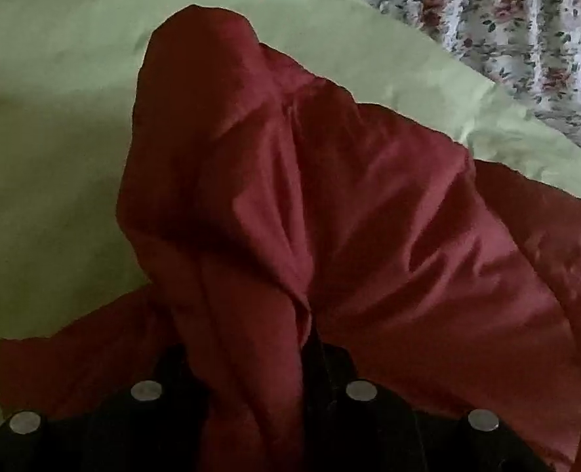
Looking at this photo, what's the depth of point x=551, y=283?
166 millimetres.
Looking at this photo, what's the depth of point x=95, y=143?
193 millimetres.
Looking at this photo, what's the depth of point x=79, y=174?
181 millimetres.
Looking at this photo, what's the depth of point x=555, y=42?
373 millimetres.
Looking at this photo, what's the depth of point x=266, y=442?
77 millimetres.
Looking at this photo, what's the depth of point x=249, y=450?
76 millimetres.
